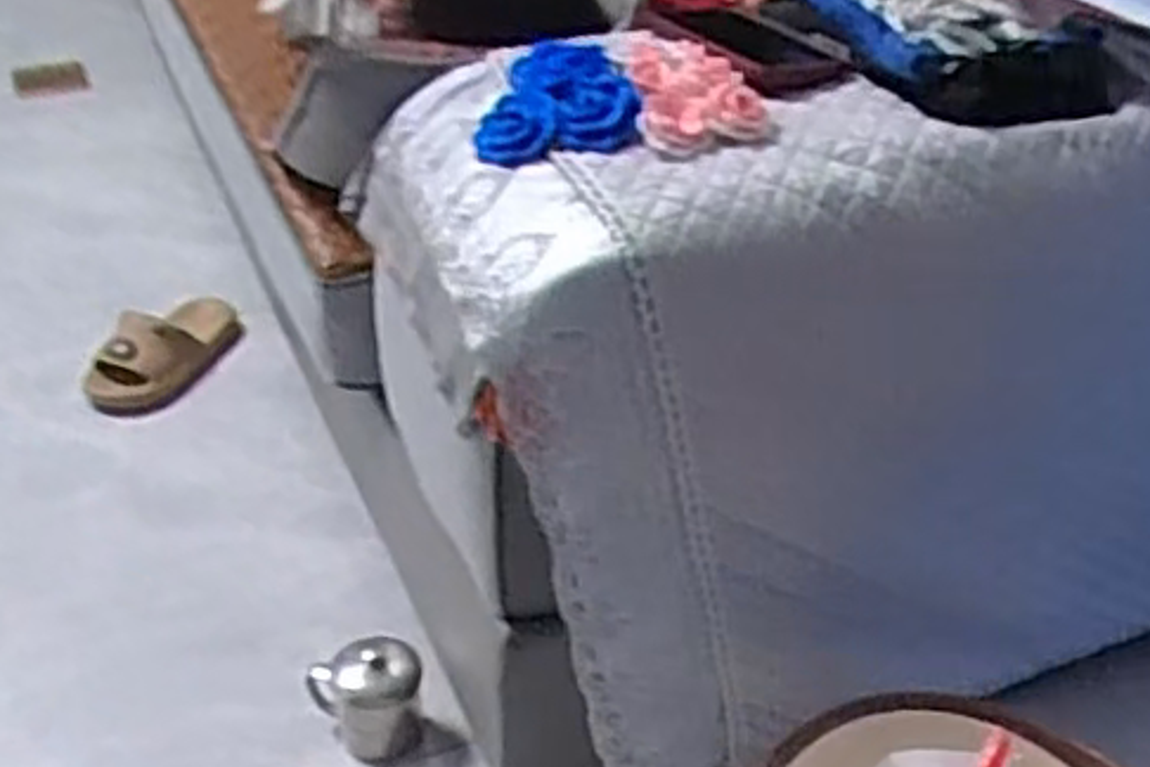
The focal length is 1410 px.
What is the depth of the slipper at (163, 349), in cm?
168.5
